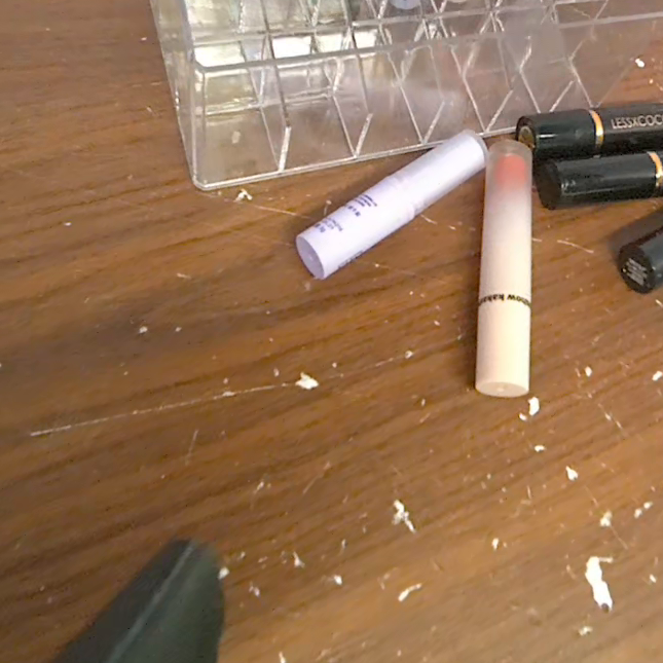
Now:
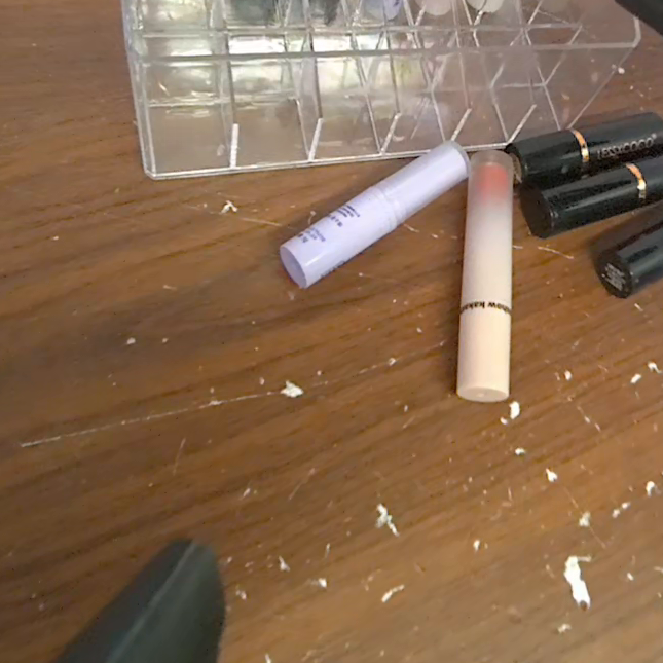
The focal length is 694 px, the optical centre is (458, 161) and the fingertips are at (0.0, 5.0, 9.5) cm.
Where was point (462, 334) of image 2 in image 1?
[480, 327]
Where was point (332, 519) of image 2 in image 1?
[348, 515]
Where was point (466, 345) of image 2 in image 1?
[484, 339]
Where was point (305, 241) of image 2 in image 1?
[322, 230]
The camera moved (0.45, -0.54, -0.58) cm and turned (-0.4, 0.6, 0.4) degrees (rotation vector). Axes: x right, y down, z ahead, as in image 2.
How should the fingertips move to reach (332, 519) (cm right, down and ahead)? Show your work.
In image 1: (348, 515)
Lens distortion: small
Without the rotation = (348, 515) rotated by (0.4, -0.6, -0.4) degrees = (343, 510)
Disparity in x = 343 - 332 = 11 px
Pixels from centre = 343 - 458 = -115 px
Depth = (focal length * move right - pixels from centre * move ahead) / disparity = (694 * 0.45 - (-115) * (-0.58)) / 11 = (312.3 - 66.7) / 11 = 245.6 / 11 = 22.3 cm
Right of the camera ~ -4.1 cm
Down from the camera ~ 10.7 cm
From the fingertips = (right, down, depth) - fingertips = (-4.1, 10.7, 22.3) - (0.0, 5.0, 9.5) = (-4.1, 5.7, 12.8) cm
If I closed now, would that point be between the fingertips? no
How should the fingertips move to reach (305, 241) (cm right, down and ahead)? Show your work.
In image 1: (322, 230)
Lens distortion: small, but non-square pixels can throw off triangulation
Depth ~ 24.3 cm
Right of the camera ~ -5.4 cm
Down from the camera ~ 2.6 cm
From the fingertips = (right, down, depth) - fingertips = (-5.4, 2.6, 24.3) - (0.0, 5.0, 9.5) = (-5.4, -2.4, 14.8) cm
If I closed now, would that point be between the fingertips? no
